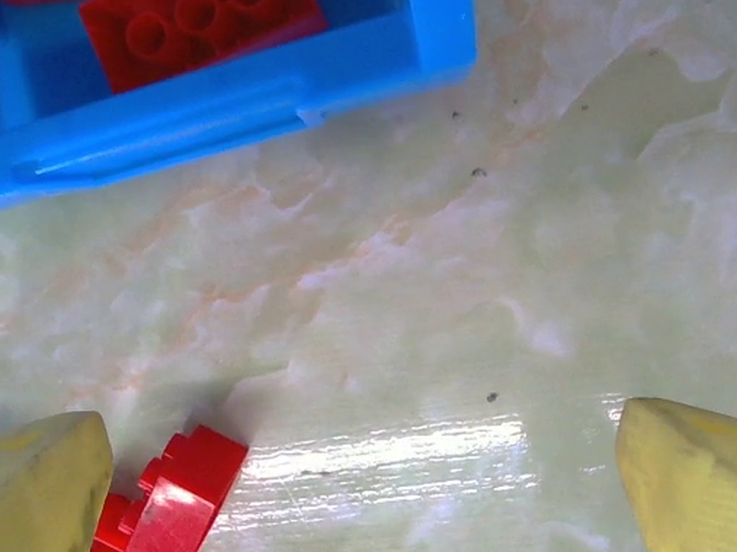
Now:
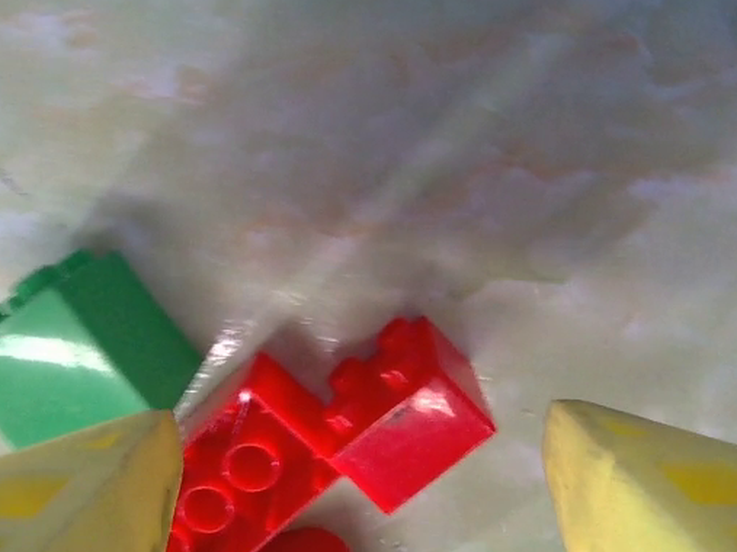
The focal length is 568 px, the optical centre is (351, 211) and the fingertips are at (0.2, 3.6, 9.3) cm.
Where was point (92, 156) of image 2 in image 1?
out of view
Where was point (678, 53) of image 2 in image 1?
[286, 183]
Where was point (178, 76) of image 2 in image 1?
out of view
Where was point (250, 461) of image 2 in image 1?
out of view
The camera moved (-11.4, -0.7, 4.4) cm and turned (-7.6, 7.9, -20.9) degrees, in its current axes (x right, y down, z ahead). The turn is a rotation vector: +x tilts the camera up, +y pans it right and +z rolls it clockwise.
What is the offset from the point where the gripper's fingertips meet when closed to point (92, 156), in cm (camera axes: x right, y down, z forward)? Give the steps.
Same point in image 1: out of view, so can't triangulate
Depth ≈ 14.1 cm
Right of the camera = (x − centre x) × depth ÷ focal length = (92 − 351) × 14.1 ÷ 568 = -6.4 cm
Down from the camera = (y − centre y) × depth ÷ focal length = (156 − 211) × 14.1 ÷ 568 = -1.4 cm
Offset = (right, down, depth) − fingertips = (-6.4, -1.4, 14.1) − (0.2, 3.6, 9.3) = (-6.6, -5.0, 4.8) cm
Between the fingers? no
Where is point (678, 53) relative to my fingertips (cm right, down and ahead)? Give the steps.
Same point in image 1: (286, 183)
Lens distortion: small
Corrected for the turn = (286, 183) rotated by (7.6, -7.9, 20.9) degrees = (234, 69)
Parallax in x = 234 − 678 = -444 px
Pixels from centre = 234 − 351 = -117 px
Depth = (focal length × move right − pixels from centre × move ahead) ÷ parallax = (568 × (-11.4) − (-117) × 4.4) ÷ (-444) = (-6475.2 − (-514.8)) ÷ (-444) = -5960.4 ÷ (-444) = 13.4 cm
Right of the camera = (x − centre x) × depth ÷ focal length = (678 − 351) × 13.4 ÷ 568 = 7.7 cm
Down from the camera = (y − centre y) × depth ÷ focal length = (53 − 211) × 13.4 ÷ 568 = -3.7 cm
Offset = (right, down, depth) − fingertips = (7.7, -3.7, 13.4) − (0.2, 3.6, 9.3) = (7.5, -7.3, 4.1) cm
Between the fingers? no
